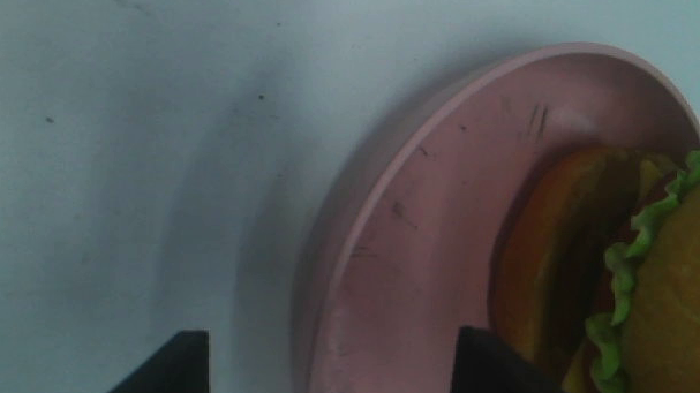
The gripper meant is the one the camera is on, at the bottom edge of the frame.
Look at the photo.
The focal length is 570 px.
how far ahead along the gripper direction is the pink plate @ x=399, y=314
roughly 6.5 centimetres

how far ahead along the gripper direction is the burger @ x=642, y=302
roughly 3.6 centimetres

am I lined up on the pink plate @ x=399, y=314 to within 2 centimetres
no

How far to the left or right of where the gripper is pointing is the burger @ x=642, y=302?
right 8.5 centimetres

